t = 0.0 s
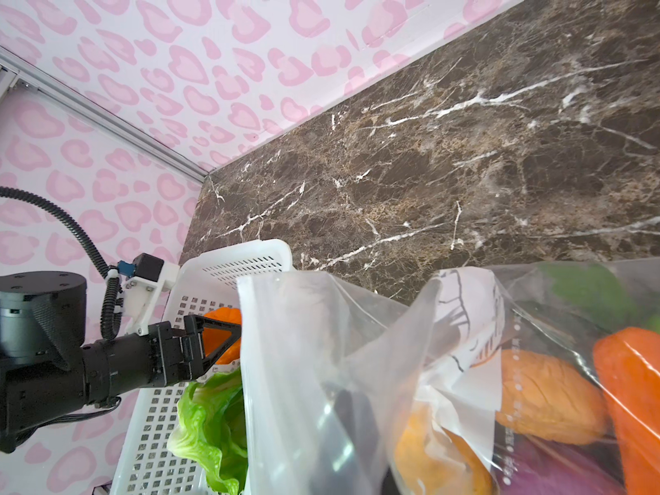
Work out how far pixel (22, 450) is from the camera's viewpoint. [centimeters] It's about 56.1 cm away.
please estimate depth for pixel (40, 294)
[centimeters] Approximately 24.1 cm.
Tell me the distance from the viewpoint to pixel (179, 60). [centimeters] Around 55.5 cm.
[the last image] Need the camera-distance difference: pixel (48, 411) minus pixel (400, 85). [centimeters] Something like -17.8 cm.
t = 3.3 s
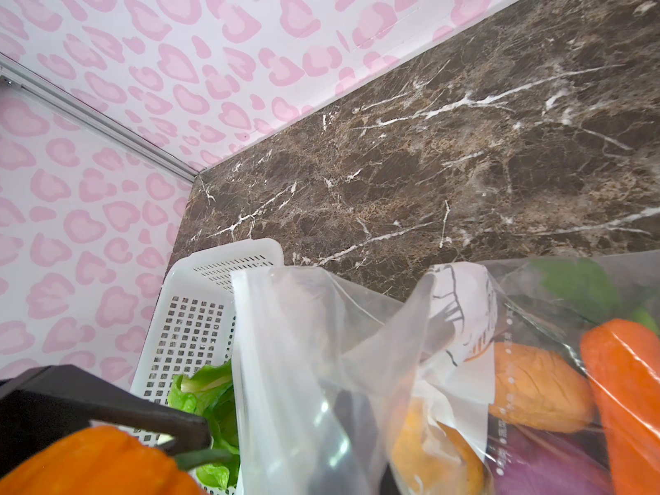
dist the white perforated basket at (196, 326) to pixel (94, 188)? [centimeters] Just about 48.5 cm.
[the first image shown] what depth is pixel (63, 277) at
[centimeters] Close to 28.0 cm.
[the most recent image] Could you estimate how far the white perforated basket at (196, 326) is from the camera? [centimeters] Roughly 46.4 cm from the viewpoint.
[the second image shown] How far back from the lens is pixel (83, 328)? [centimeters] Roughly 65.2 cm.
